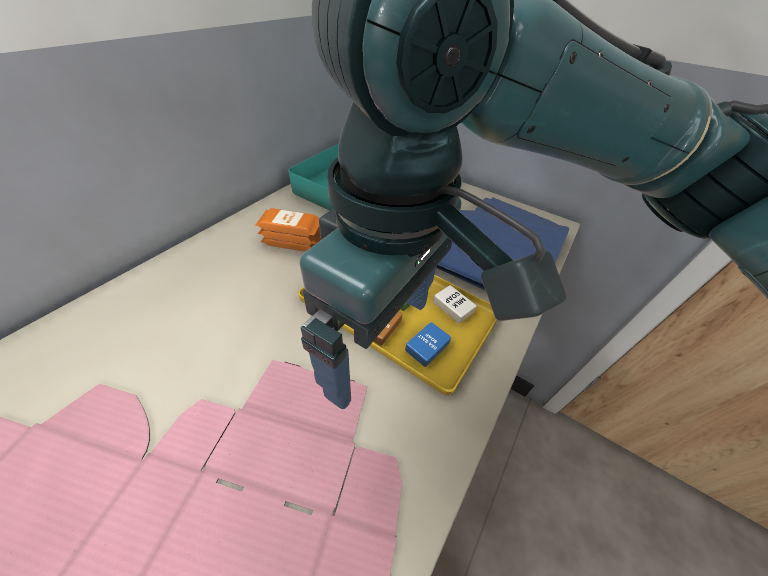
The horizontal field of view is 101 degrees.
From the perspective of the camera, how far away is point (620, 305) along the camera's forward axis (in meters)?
0.846

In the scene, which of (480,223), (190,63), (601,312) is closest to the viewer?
(190,63)

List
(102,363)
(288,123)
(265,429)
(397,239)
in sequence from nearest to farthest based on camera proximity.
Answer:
(397,239), (265,429), (102,363), (288,123)

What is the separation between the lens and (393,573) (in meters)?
0.319

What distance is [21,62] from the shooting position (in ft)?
1.263

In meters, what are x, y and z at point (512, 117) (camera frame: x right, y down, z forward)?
(0.057, -0.076, 0.141)

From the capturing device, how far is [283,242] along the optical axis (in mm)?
630

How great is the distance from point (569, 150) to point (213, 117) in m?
0.649

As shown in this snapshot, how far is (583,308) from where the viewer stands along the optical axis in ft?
2.994

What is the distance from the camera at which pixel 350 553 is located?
325 mm

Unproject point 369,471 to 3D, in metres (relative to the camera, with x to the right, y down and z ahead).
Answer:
(-0.017, 0.217, 0.377)

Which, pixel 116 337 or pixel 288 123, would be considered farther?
pixel 288 123

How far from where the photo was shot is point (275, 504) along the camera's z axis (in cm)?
35.0

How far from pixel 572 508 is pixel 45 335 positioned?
1405mm

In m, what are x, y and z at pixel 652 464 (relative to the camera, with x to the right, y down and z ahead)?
(0.957, 0.629, 1.133)

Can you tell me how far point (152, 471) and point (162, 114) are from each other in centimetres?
53.6

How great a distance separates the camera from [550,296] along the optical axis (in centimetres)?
13.0

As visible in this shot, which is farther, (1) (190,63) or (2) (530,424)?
(2) (530,424)

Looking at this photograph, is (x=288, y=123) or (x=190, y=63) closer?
(x=190, y=63)

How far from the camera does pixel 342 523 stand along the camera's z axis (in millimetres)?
342

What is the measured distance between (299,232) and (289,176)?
0.228 meters

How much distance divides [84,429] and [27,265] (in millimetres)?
274

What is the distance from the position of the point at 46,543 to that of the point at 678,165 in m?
0.636
